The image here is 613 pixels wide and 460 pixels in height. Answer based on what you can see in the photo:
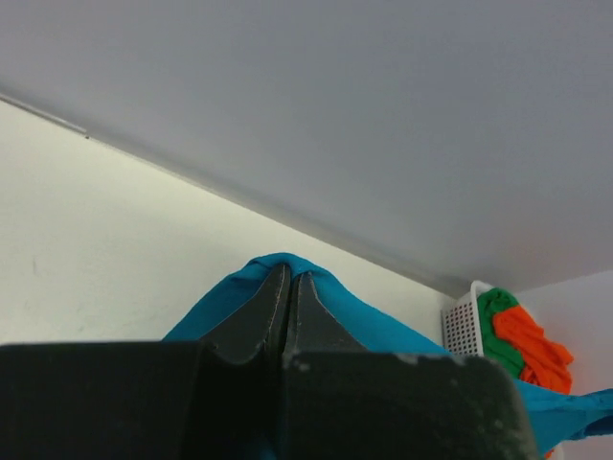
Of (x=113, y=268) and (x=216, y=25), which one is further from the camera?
(x=113, y=268)

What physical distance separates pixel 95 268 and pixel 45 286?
0.06 metres

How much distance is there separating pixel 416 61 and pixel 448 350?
60.7 centimetres

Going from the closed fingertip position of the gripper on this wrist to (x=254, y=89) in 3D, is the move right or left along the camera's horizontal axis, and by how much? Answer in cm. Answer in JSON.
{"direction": "left", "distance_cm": 5.2}

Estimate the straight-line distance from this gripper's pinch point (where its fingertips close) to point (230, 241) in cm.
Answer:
46.1

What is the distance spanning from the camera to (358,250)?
764mm

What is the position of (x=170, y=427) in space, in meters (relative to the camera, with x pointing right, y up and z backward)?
(-0.011, -0.016, -0.030)

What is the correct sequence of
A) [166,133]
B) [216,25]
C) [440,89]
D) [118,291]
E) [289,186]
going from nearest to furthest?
[216,25] → [440,89] → [118,291] → [166,133] → [289,186]

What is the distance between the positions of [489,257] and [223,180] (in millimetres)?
551

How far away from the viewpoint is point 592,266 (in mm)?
781

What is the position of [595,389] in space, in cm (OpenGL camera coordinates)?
(59.1, -31.5, -75.6)

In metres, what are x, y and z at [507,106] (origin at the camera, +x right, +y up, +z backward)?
(0.228, 0.143, -0.419)

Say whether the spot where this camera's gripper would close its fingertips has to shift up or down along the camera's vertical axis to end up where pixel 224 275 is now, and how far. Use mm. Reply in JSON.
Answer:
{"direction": "down", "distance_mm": 45}

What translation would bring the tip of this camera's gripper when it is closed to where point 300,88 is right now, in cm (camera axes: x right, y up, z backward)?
(0.0, 18.1, -27.3)

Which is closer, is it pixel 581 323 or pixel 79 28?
pixel 79 28

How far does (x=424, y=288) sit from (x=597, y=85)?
0.54 metres

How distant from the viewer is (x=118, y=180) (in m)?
0.53

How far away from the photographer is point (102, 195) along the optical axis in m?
0.50

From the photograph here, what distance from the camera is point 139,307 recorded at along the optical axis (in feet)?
1.58

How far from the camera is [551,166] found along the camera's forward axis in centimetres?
50.3

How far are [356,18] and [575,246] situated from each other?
24.74 inches

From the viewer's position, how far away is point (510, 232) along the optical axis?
67.2 cm

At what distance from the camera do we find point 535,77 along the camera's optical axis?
38.2 centimetres

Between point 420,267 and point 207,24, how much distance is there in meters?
0.66

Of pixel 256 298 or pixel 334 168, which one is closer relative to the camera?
pixel 256 298

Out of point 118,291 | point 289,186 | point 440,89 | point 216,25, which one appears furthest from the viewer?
point 289,186

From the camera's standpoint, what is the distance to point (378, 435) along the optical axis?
0.03 meters
